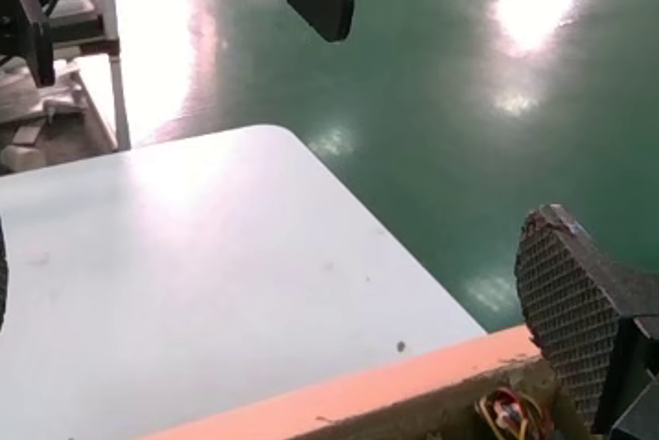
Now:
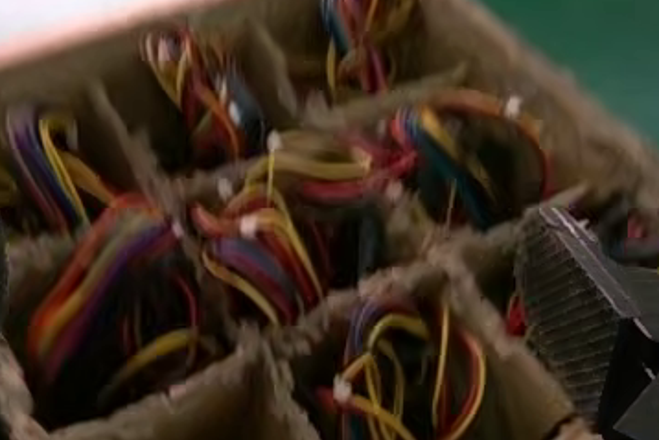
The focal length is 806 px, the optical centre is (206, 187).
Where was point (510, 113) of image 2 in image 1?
out of view
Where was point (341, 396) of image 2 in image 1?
out of view
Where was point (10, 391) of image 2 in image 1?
out of view
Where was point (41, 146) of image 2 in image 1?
out of view
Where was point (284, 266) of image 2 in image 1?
out of view
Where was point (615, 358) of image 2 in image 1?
on the gripper
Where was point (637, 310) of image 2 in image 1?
on the gripper
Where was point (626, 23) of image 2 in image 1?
out of view
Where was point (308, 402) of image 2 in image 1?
out of view
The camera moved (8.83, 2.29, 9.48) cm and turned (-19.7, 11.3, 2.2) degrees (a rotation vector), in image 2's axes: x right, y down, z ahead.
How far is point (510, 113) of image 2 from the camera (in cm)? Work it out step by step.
Match in image 1: out of view, so can't triangulate
Estimated depth ≈ 36.8 cm
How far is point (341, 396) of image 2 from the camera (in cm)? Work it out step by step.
Match in image 1: out of view, so can't triangulate
Estimated depth ≈ 28.6 cm
